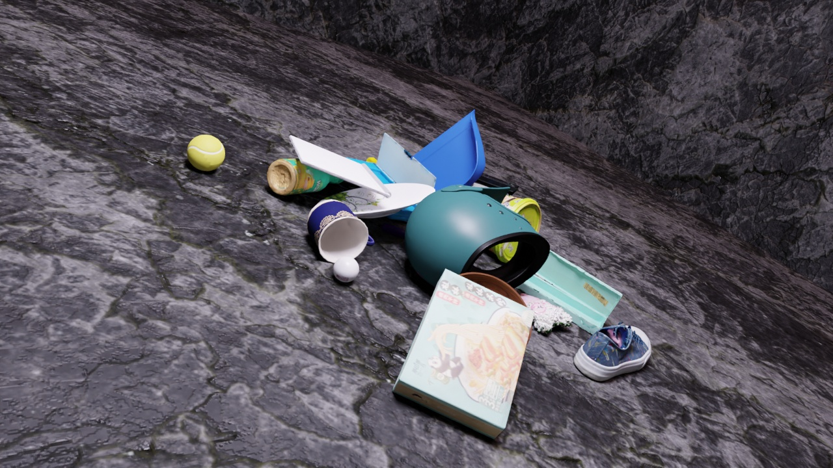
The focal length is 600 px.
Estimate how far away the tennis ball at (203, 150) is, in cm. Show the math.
Opposite edges: (186, 153), (225, 153)
True size ≈ 7.0 cm
Size in pixels = 225 - 186 = 39 px
Depth = focal length × true size / size in pixels = 600 × 7.0 / 39 = 107.7 cm
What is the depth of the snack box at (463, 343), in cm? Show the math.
Opposite edges: (500, 293), (447, 418)
True size ≈ 18.0 cm
Size in pixels = √((500 - 447)² + (418 - 293)²) = 136 px
Depth = focal length × true size / size in pixels = 600 × 18.0 / 136 = 79.4 cm
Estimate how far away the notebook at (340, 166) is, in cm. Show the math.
Opposite edges: (289, 136), (390, 196)
True size ≈ 23.1 cm
Size in pixels = √((390 - 289)² + (196 - 136)²) = 117 px
Depth = focal length × true size / size in pixels = 600 × 23.1 / 117 = 118.5 cm
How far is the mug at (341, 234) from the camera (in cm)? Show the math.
Opposite edges: (333, 199), (333, 263)
True size ≈ 10.7 cm
Size in pixels = 263 - 199 = 64 px
Depth = focal length × true size / size in pixels = 600 × 10.7 / 64 = 100.3 cm
